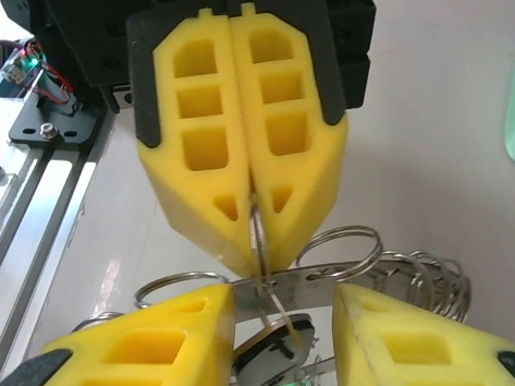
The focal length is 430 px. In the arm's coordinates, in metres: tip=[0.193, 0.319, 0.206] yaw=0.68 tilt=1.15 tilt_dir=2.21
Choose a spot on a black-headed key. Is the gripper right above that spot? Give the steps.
Black-headed key: at (272, 353)
Spot straight below the gripper: (281, 318)
Offset right in the image ≈ -0.002 m
Offset up in the image ≈ -0.006 m
Image right, in the arm's axes = (cos(yaw), sin(yaw)) = (cos(0.68), sin(0.68)) = (0.778, 0.629)
Image up, in the arm's axes = (-sin(yaw), cos(yaw)) = (-0.629, 0.778)
Move = offset right * image right + offset up * image up = -0.002 * (0.778, 0.629) + (-0.006) * (-0.629, 0.778) = (0.002, -0.006) m
Goal = tip + move = (0.193, 0.319) + (0.002, -0.006) = (0.195, 0.313) m
Distance to move = sqrt(0.002^2 + (-0.006)^2) = 0.006 m
Lined up (within 0.02 m)? 0.006 < 0.02, so yes
